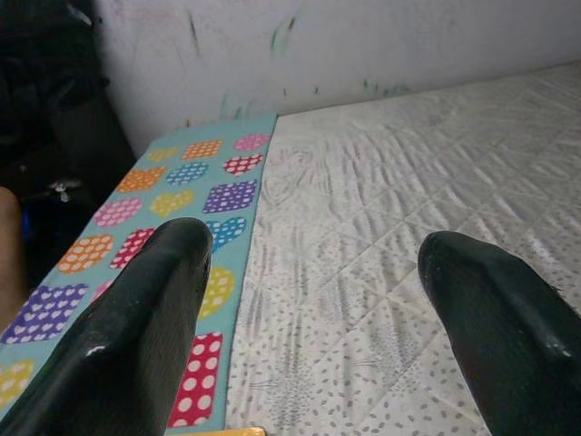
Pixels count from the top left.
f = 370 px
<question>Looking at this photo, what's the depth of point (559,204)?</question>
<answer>It's about 68.9 centimetres away.</answer>
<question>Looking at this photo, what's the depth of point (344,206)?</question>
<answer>It's about 81.4 centimetres away.</answer>
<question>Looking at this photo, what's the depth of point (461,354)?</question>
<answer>It's about 8.3 centimetres away.</answer>
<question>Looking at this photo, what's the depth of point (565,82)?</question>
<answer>It's about 116.7 centimetres away.</answer>
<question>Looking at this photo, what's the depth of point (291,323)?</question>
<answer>It's about 57.6 centimetres away.</answer>
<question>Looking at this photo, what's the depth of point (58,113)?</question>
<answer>It's about 107.7 centimetres away.</answer>
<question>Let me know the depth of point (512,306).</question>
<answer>I'd say 6.5 centimetres.</answer>
